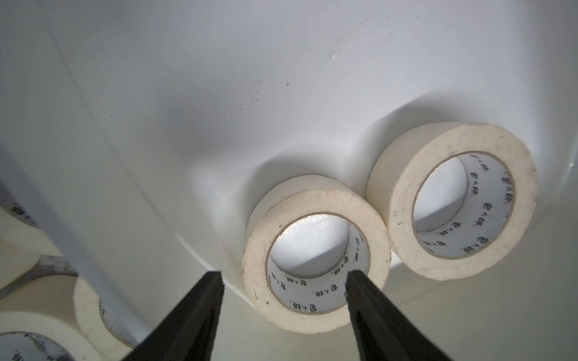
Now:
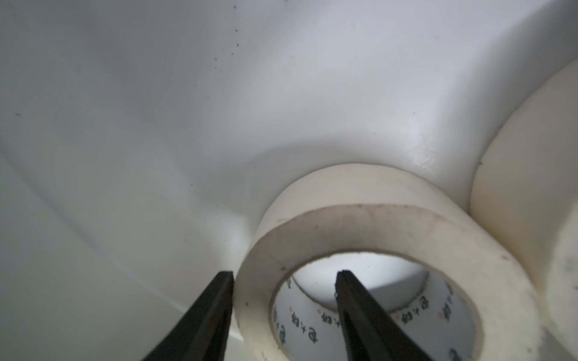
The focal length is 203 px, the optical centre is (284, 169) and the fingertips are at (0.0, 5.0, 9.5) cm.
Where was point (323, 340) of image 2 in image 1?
[289, 290]
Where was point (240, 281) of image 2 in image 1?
[252, 237]
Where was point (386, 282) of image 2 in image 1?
[326, 249]
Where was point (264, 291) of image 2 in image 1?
[267, 240]
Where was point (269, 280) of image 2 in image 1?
[270, 235]
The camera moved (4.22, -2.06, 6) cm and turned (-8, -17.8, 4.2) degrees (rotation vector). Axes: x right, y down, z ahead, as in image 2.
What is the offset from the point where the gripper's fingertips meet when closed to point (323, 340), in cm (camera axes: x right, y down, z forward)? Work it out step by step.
In image 1: (289, 290)
Lens distortion: small
Without the rotation = (289, 290) rotated by (8, 17.8, -4.2) degrees = (360, 257)
Parallax in y = 257 − 340 = -83 px
Pixels from centre = 257 − 169 = 88 px
Depth = (focal length × move down − pixels from centre × move ahead) / parallax = (203 × (-2.06) − 88 × 6) / (-83) = (-418.18 − 528) / (-83) = -946.18 / (-83) = 11.4 cm
Right of the camera ≈ 2.2 cm
Down from the camera ≈ 9.1 cm
Offset = (right, down, depth) − fingertips = (2.2, 9.1, 11.4) − (0.0, 5.0, 9.5) = (2.2, 4.1, 1.9) cm
Between the fingers? no
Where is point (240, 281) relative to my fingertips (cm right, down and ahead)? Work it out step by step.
In image 1: (252, 237)
Lens distortion: small
Without the rotation = (252, 237) rotated by (8, 17.8, -4.2) degrees = (320, 206)
Parallax in x = 320 − 240 = 80 px
Pixels from centre = 320 − 284 = 36 px
Depth = (focal length × move right − pixels from centre × move ahead) / parallax = (203 × 4.22 − 36 × 6) / 80 = (856.66 − 216) / 80 = 640.66 / 80 = 8.0 cm
Right of the camera ≈ -1.8 cm
Down from the camera ≈ 4.1 cm
Offset = (right, down, depth) − fingertips = (-1.8, 4.1, 8.0) − (0.0, 5.0, 9.5) = (-1.8, -0.9, -1.5) cm
Between the fingers? maybe
